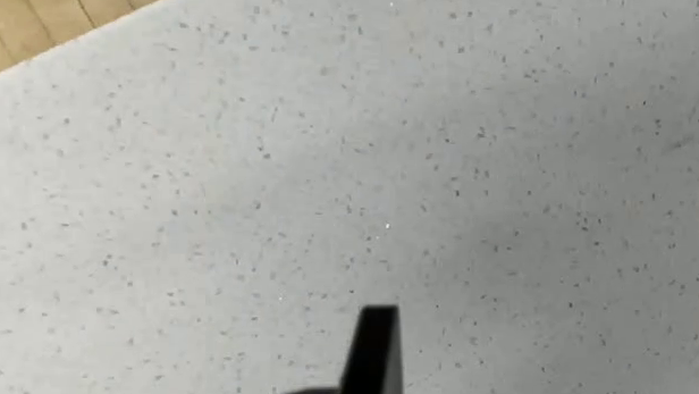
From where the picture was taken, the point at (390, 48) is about 37.9 centimetres away.
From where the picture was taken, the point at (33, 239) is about 38.9 centimetres away.
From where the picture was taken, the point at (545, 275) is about 40.6 centimetres away.
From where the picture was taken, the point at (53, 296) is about 39.5 centimetres away.
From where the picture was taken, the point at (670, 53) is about 38.5 centimetres away.
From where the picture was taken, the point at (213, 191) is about 38.9 centimetres away.
